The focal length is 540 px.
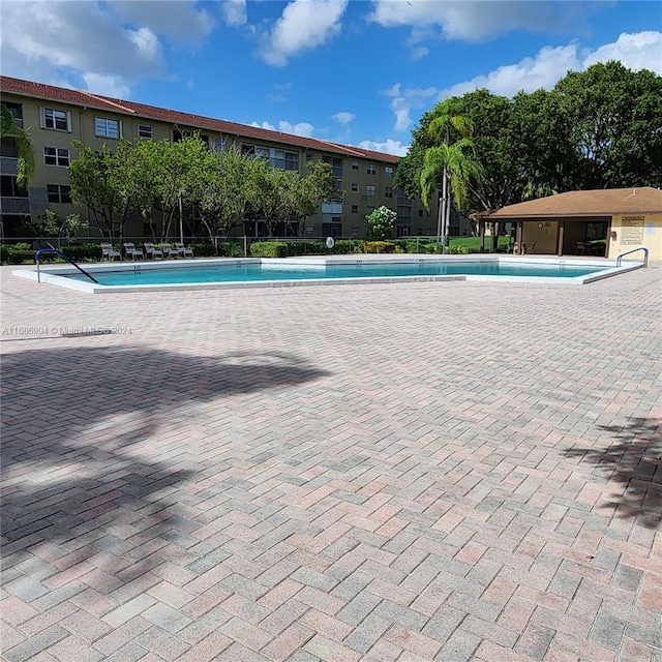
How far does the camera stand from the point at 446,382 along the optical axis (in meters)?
5.99

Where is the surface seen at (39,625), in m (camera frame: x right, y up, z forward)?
(-1.24, -1.25, 2.30)

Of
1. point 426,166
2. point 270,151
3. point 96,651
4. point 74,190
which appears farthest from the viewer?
point 270,151

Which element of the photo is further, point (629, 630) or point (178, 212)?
point (178, 212)

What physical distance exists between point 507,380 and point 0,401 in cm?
524

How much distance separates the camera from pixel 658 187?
3931 cm

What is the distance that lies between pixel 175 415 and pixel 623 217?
3334 centimetres

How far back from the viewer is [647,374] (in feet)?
20.6

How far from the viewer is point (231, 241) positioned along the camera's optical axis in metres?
34.2

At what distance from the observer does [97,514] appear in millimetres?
3170

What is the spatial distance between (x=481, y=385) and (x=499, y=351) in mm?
1887

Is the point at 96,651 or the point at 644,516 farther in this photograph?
the point at 644,516

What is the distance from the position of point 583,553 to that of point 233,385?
12.7 ft

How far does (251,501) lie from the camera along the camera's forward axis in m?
3.35

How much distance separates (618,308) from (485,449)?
929cm

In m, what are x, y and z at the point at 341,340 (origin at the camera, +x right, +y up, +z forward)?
(0.17, -0.15, 8.29)

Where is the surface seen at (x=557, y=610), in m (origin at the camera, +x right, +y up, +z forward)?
(1.01, -1.25, 2.40)

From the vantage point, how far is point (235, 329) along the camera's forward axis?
9.12 metres

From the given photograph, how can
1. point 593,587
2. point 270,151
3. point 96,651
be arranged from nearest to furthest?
point 96,651
point 593,587
point 270,151

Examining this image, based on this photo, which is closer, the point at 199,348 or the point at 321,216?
the point at 199,348

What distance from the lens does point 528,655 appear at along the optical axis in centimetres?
214

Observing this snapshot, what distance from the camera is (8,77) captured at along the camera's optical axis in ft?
108

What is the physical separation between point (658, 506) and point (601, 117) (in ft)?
135
